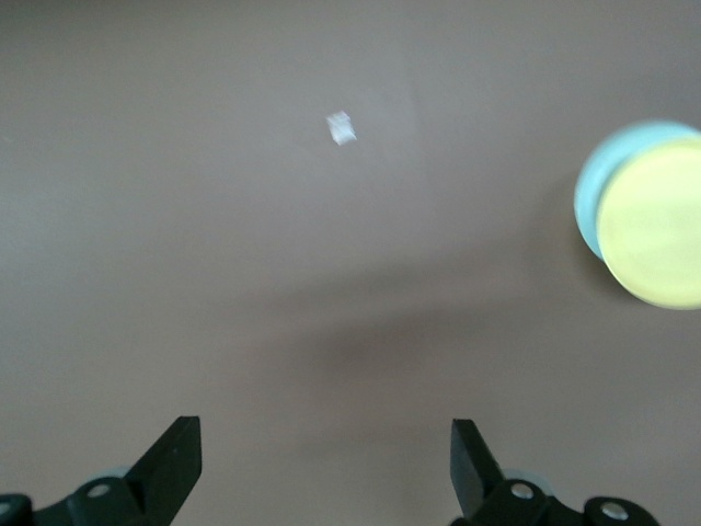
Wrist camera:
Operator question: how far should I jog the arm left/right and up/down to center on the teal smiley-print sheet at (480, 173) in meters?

not found

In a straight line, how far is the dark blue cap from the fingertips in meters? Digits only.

no dark blue cap visible

